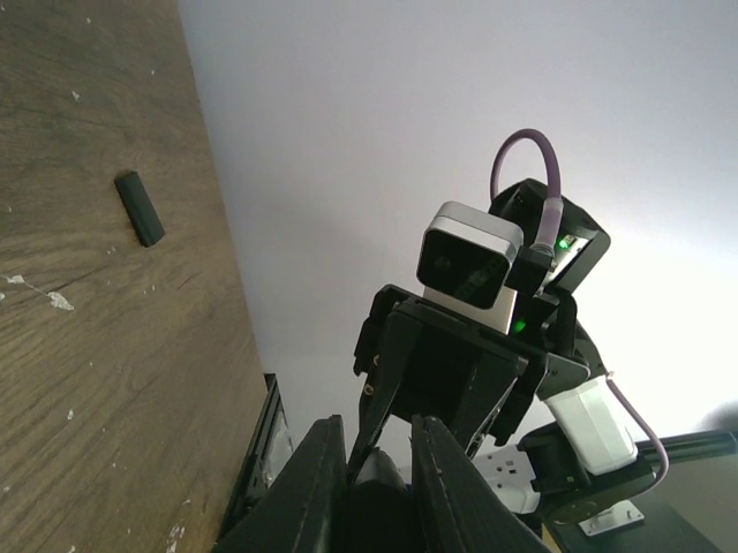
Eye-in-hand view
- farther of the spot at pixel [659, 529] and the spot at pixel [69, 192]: the spot at pixel [659, 529]
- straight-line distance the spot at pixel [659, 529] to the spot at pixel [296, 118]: 96cm
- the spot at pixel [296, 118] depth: 70cm
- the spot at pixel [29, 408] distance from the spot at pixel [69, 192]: 15cm
